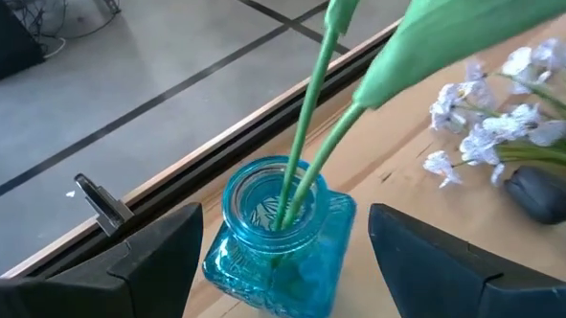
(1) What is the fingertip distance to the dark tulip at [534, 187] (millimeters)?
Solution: 223
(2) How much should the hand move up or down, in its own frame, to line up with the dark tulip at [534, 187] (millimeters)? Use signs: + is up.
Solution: -37
